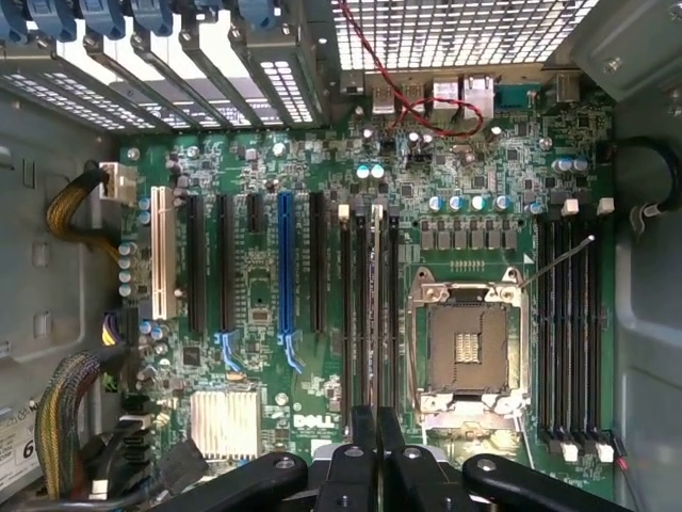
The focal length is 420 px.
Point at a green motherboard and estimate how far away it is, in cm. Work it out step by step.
Pixel: (470, 210)
Endpoints: (124, 300), (613, 296)
Size in pixels = sqrt((613 - 124)**2 + (300 - 296)**2) = 489 px
True size ~ 32.1 cm
Depth = focal length * true size / size in pixels = 420 * 32.1 / 489 = 27.6 cm
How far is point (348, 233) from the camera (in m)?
0.271
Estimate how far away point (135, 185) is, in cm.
28.1
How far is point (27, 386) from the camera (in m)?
0.218
